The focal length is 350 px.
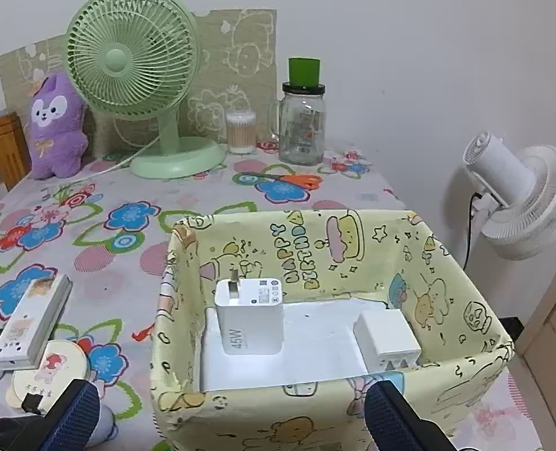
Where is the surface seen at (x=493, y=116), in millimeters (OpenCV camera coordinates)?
(541, -294, 727)

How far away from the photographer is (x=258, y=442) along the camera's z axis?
13.9cm

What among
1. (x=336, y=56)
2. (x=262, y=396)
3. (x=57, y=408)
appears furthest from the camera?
(x=336, y=56)

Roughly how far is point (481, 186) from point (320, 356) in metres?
0.619

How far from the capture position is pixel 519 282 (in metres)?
1.063

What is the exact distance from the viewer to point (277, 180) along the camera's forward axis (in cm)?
54.9

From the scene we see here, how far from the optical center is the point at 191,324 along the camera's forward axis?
0.215m

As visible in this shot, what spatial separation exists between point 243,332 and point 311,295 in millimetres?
77

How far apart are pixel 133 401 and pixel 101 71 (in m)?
0.434

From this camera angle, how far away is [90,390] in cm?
8.7

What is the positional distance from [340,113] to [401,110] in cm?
14.1

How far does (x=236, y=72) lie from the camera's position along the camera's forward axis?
0.646 m

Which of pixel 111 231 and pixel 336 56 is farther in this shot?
pixel 336 56

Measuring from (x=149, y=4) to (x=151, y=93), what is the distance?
0.134 meters

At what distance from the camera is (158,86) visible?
44.5cm

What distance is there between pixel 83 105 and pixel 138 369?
55.3cm

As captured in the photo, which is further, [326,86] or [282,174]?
[326,86]

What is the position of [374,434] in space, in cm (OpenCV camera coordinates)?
(3.4, 6.5, 9.5)

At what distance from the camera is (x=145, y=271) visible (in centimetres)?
34.9

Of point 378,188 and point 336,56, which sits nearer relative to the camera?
point 378,188

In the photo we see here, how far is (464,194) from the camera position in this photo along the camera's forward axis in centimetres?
83.6

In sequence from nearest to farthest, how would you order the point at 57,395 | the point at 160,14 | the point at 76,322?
the point at 57,395, the point at 76,322, the point at 160,14

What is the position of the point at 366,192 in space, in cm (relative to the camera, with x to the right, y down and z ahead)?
(13.7, -5.3, 52.9)
